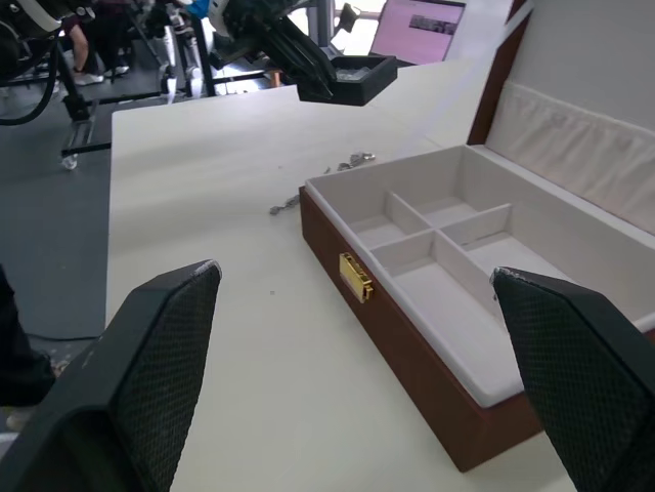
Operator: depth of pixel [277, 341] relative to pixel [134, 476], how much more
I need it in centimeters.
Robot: approximately 20.5 centimeters
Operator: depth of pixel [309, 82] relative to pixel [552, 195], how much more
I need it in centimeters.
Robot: approximately 4.8 centimeters
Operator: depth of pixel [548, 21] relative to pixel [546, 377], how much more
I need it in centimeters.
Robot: approximately 22.6 centimeters
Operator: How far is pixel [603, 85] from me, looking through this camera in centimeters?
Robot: approximately 27.7 centimeters
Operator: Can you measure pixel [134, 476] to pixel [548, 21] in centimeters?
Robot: approximately 38.1 centimeters
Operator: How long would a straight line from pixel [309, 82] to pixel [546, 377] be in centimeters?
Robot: approximately 31.9 centimeters
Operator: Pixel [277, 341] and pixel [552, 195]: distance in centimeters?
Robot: approximately 22.8 centimeters
